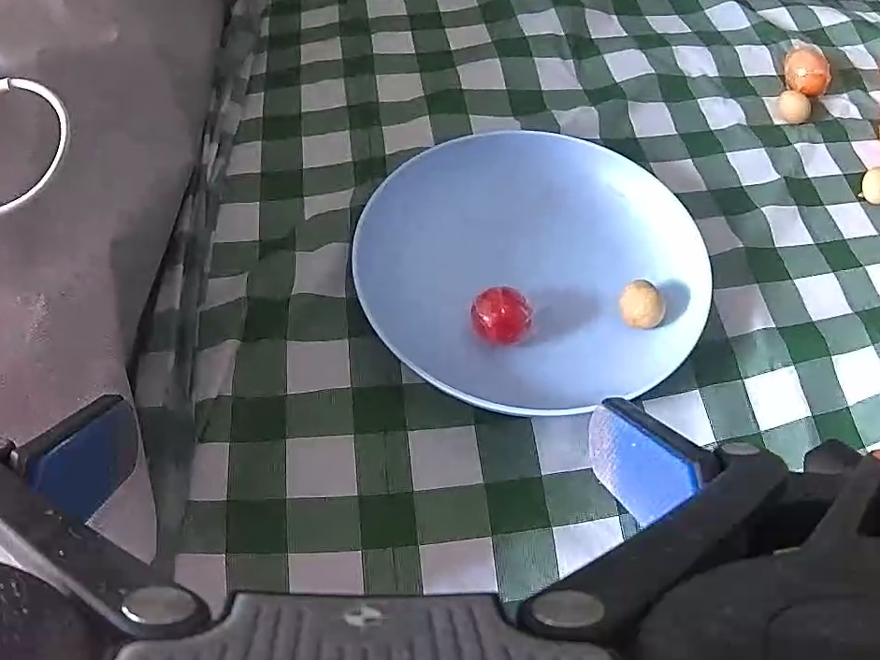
Prompt: Which of these is longer in real life, the red fruit at (499,313) or the blue plate at (552,216)?
Response: blue plate

Prompt: Camera directions only: what left/right, up/down and forward/back move takes the blue plate at (552,216) to the red fruit at (499,313)? Give it in inches. Count right and down and forward as positive.
Response: (-1.8, +2.0, -2.7)

